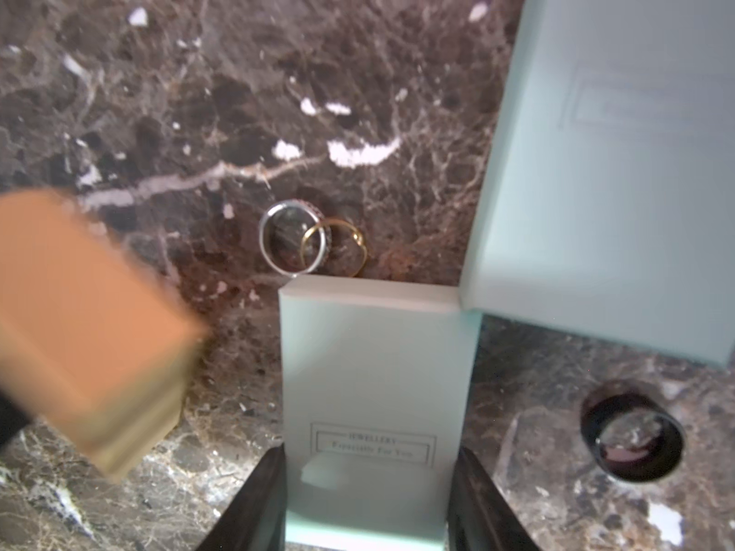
Prompt: What is the distance between the camera and the mint lid @ (x=378, y=363)?
Response: Estimated at 3.1 inches.

Prompt: Looking at this photo, what's the depth of the bench @ (x=121, y=95)?
Response: Its depth is about 4.0 inches.

Prompt: Camera distance of the spot at (x=732, y=390)?
Response: The camera is 3.4 inches from the spot at (x=732, y=390).

Prompt: The spot at (x=303, y=376) — depth?
Response: The spot at (x=303, y=376) sits about 3.2 inches away.

